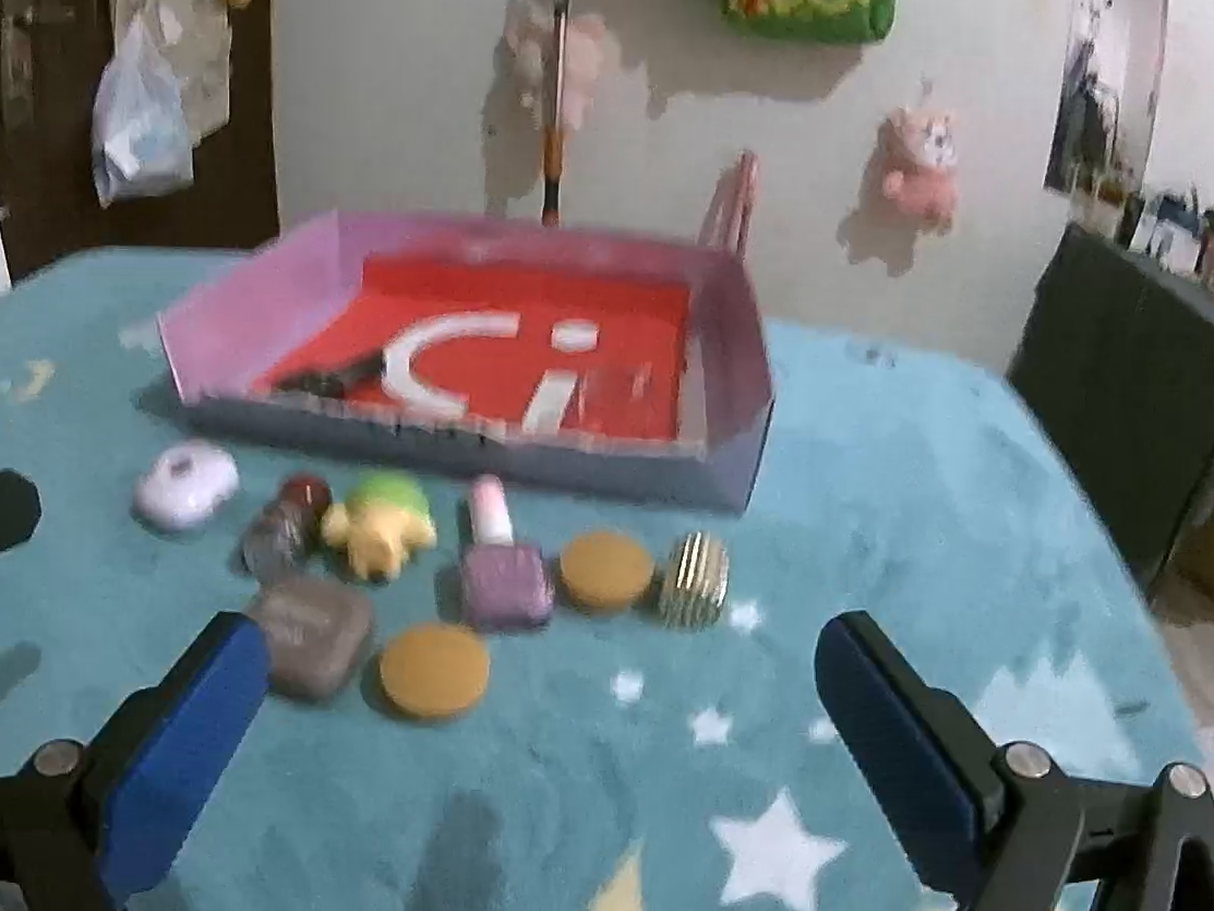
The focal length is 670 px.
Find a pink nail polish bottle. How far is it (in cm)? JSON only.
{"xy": [504, 577], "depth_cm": 25.1}
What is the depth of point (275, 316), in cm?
43.2
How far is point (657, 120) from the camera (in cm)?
123.5
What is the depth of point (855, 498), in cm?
32.7
